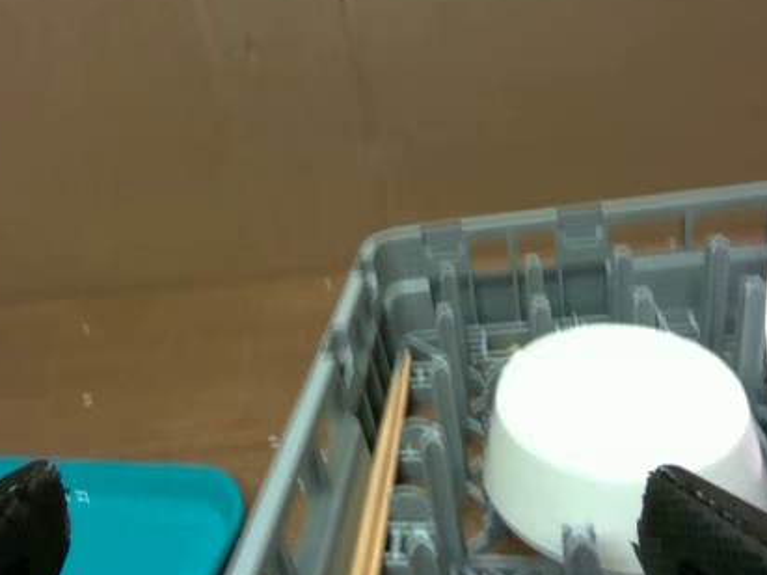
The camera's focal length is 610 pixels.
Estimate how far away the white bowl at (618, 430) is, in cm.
24.8
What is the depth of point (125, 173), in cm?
67.4
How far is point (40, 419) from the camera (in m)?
0.51
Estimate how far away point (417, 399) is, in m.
0.42
